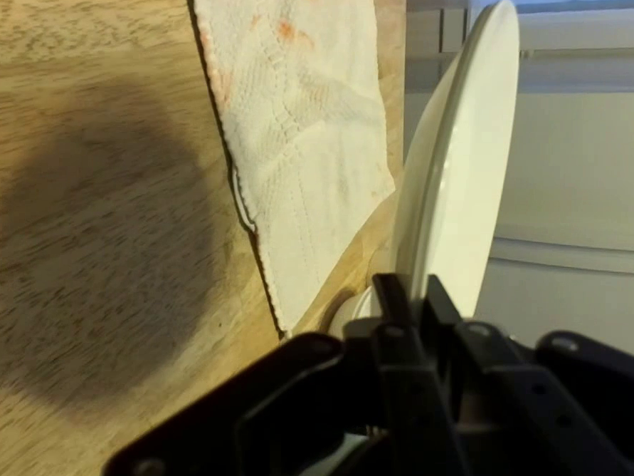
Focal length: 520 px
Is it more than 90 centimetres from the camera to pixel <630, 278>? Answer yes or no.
Yes.

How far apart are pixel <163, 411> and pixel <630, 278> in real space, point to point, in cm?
139 centimetres.

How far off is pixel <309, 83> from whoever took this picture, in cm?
41 centimetres.

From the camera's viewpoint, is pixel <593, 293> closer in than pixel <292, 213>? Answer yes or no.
No.

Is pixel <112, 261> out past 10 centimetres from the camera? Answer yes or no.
Yes.

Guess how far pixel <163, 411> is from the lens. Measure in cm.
32 centimetres.

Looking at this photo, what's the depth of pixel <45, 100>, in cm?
22 centimetres.

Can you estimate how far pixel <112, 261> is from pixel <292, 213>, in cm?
18 centimetres.

